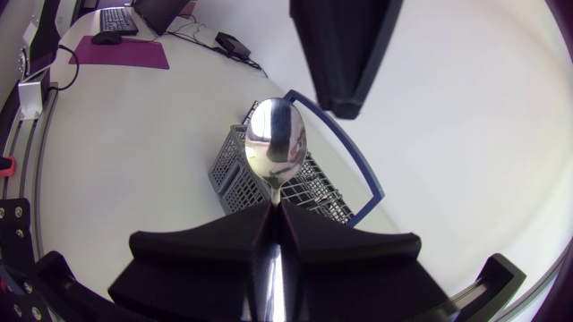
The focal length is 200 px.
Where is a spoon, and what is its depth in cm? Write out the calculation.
Pixel: (271, 164)
Opposite edges: (245, 152), (305, 152)
Span in the image = 305 - 245 = 60 px
Physical span ≈ 3.1 cm
Distance = focal length * physical span / span in the image = 200 * 3.1 / 60 = 10.3 cm
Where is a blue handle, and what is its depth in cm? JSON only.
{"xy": [371, 180], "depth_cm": 22.7}
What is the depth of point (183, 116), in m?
0.44
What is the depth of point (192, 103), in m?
0.50
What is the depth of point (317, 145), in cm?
74.5
